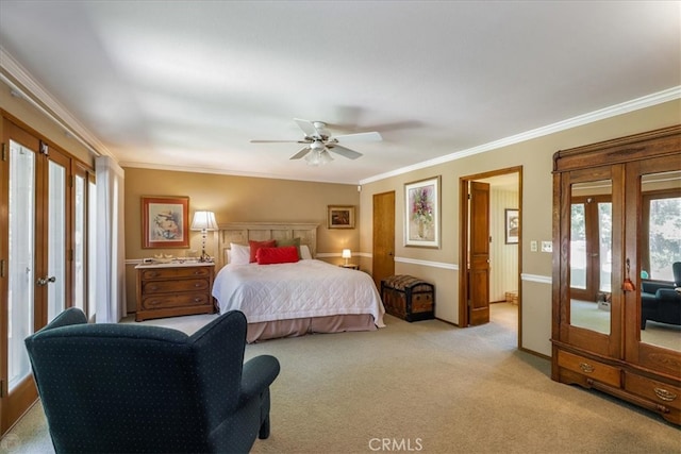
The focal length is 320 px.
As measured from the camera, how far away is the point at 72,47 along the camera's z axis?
1951 millimetres

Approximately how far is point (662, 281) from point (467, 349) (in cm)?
191

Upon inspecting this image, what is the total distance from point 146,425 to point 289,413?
1.37m

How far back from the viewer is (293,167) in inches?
219

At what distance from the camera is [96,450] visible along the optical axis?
4.23 feet

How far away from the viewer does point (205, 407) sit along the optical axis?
124 cm

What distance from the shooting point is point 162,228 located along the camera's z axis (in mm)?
5418

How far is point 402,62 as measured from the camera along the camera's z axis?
6.98 ft

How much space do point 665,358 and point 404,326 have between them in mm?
2730

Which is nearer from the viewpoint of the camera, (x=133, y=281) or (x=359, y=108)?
(x=359, y=108)

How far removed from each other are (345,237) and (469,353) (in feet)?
12.7

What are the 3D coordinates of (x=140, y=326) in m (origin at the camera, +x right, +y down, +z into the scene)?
(-0.73, 0.37, 1.17)

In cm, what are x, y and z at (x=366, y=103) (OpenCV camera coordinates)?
(23, -108, 280)

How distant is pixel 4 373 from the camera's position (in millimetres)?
2105

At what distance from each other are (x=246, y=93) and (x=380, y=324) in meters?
3.38

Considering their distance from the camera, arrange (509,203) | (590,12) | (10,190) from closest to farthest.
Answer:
(590,12) < (10,190) < (509,203)

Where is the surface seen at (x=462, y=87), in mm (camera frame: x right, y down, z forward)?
(949, -1086, 2492)

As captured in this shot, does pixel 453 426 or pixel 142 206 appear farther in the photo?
pixel 142 206

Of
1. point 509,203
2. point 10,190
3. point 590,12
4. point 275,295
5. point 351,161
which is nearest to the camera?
point 590,12

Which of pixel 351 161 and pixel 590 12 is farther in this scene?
pixel 351 161

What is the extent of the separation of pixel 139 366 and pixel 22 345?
215 cm

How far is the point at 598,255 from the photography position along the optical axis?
8.96 ft

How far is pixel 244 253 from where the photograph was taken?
555cm
